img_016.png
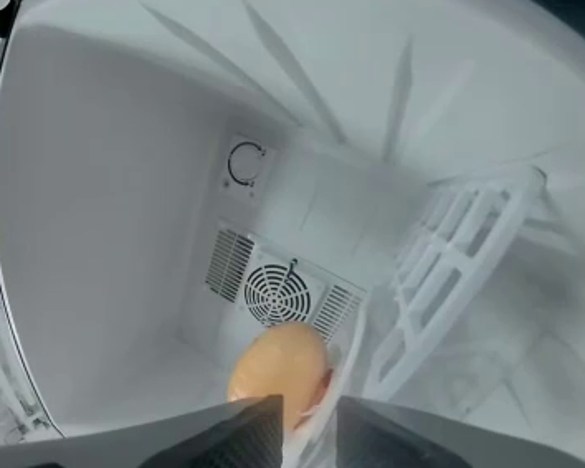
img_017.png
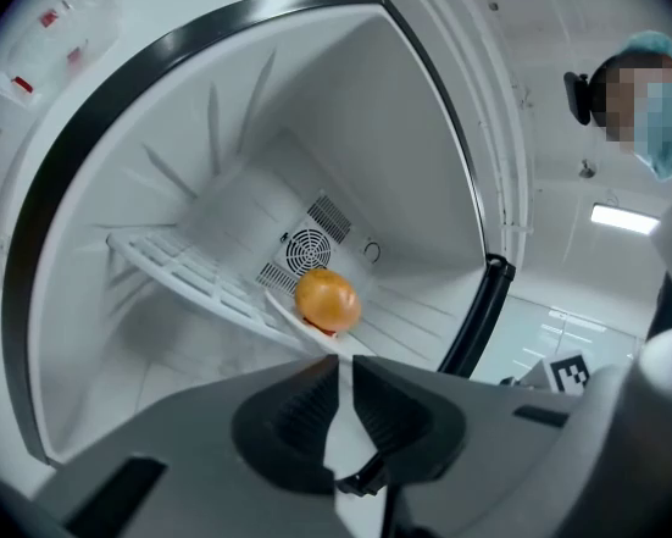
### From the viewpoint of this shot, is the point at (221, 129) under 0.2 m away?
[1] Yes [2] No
1

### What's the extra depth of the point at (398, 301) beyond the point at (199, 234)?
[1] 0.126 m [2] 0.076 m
1

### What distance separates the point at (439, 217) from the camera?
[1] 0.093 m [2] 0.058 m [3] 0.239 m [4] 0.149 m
3

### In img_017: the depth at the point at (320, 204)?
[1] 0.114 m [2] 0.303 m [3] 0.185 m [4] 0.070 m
2

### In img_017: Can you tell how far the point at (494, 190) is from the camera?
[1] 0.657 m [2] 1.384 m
2

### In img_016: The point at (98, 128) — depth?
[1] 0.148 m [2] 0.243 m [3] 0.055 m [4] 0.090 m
1

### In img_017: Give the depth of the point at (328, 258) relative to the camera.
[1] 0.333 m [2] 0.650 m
1

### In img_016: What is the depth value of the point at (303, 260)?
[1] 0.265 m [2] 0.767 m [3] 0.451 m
1

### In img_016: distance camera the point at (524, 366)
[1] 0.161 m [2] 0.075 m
1

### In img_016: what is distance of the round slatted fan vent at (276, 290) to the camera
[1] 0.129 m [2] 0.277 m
2

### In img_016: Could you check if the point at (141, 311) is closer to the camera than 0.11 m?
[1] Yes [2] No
2

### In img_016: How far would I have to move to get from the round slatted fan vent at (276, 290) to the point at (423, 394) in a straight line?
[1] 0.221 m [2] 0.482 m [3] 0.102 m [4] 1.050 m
1

